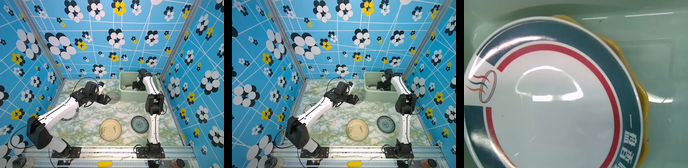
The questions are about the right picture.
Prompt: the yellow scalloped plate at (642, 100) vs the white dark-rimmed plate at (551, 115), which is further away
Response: white dark-rimmed plate

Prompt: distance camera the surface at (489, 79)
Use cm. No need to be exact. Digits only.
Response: 16

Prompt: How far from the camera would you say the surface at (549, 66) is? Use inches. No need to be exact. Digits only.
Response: 6

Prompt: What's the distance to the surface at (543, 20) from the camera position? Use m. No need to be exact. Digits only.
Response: 0.14

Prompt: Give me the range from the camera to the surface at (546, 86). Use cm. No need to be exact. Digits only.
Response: 15

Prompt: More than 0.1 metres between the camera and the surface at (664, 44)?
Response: yes

